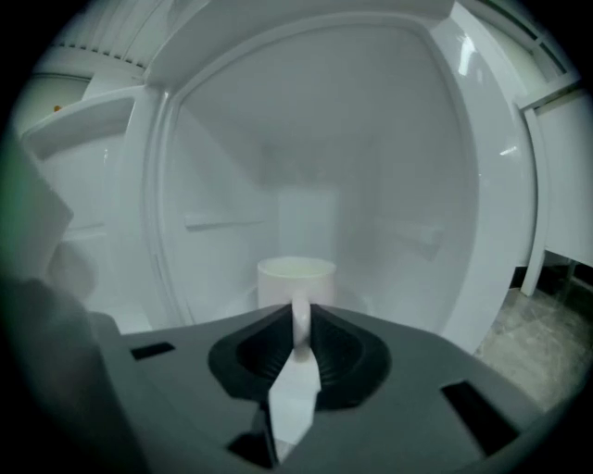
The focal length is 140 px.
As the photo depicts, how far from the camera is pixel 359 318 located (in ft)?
0.252

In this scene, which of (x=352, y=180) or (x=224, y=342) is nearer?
(x=224, y=342)

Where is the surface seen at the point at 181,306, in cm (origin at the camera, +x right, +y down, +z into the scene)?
(-14.9, 8.9, 13.2)

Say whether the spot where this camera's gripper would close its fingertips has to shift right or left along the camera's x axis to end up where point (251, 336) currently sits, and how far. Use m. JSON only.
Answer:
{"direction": "left", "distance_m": 0.018}

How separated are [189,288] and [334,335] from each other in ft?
0.546

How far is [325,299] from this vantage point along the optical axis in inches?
4.82

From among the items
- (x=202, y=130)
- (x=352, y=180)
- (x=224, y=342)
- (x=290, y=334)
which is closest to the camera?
(x=224, y=342)

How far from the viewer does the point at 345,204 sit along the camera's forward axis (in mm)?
208

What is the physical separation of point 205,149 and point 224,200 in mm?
69

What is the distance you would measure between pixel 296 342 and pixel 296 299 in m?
0.036

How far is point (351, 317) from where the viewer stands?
0.265ft

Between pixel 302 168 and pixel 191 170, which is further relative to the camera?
pixel 302 168

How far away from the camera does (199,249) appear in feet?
0.478

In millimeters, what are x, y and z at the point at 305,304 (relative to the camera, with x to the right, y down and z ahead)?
(4, 55, 106)

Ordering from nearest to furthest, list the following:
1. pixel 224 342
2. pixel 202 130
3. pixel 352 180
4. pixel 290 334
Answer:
1. pixel 224 342
2. pixel 290 334
3. pixel 202 130
4. pixel 352 180

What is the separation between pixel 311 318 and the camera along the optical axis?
0.099 m

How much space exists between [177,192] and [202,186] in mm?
30

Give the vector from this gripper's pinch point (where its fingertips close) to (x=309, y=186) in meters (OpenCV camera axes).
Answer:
(0.022, -0.134, 0.114)

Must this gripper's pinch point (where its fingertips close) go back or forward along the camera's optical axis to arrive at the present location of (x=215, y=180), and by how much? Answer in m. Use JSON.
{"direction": "forward", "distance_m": 0.049}

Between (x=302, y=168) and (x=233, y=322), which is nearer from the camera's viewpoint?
(x=233, y=322)

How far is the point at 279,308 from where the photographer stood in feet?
0.323

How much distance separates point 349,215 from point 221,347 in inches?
8.38

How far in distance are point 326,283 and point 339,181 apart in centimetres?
15.6

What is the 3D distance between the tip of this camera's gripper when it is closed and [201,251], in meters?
0.125

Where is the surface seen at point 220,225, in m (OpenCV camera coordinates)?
(-0.105, -0.014, 0.168)

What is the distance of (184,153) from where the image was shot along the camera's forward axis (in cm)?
11.3

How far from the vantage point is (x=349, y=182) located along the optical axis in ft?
0.660
